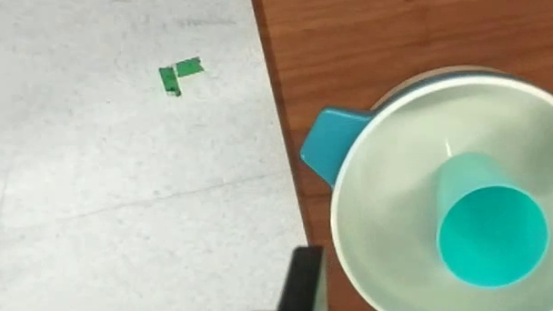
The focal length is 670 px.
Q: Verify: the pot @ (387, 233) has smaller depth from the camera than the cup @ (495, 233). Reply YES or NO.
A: NO
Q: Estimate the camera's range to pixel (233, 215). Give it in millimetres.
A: 1176 mm
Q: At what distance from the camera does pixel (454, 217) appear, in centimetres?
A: 28.4 cm
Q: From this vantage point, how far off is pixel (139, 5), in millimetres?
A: 1112 mm
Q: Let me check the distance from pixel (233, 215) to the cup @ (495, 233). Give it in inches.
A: 36.0 in
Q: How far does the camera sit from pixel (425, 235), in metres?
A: 0.339 m
